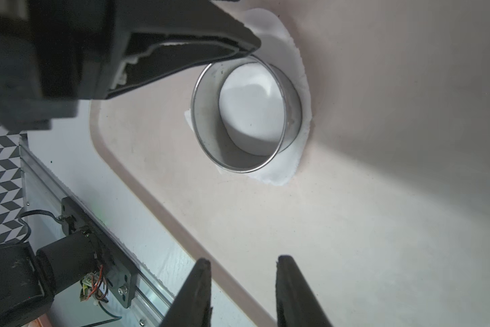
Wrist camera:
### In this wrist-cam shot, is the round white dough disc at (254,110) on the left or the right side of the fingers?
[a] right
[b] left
[a] right

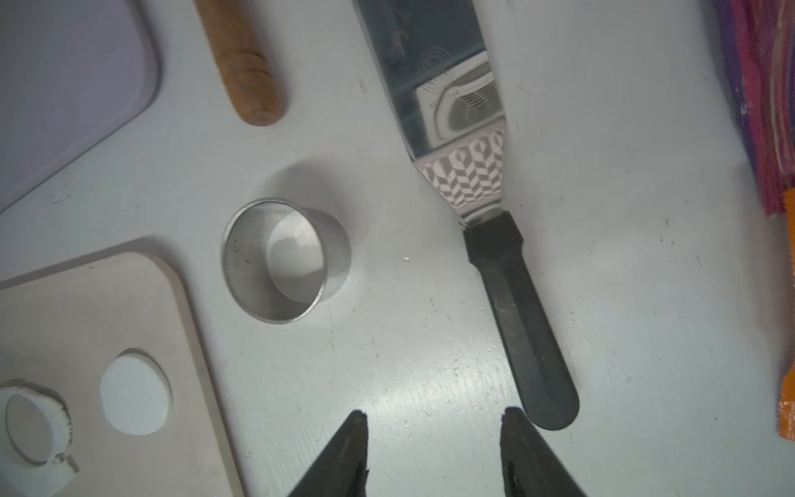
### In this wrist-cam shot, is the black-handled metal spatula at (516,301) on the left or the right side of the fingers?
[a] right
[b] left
[a] right

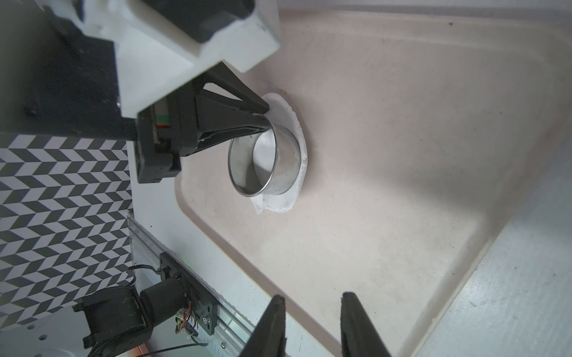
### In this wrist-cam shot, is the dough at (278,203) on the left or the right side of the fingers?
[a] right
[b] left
[b] left

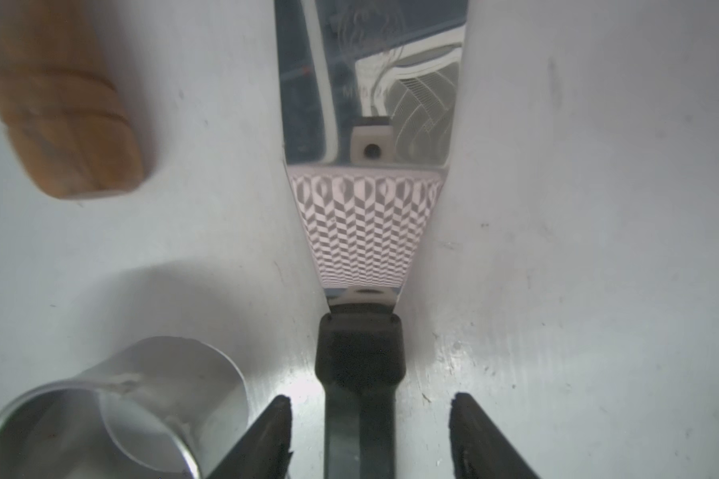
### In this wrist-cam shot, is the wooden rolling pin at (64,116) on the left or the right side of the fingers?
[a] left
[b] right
[a] left

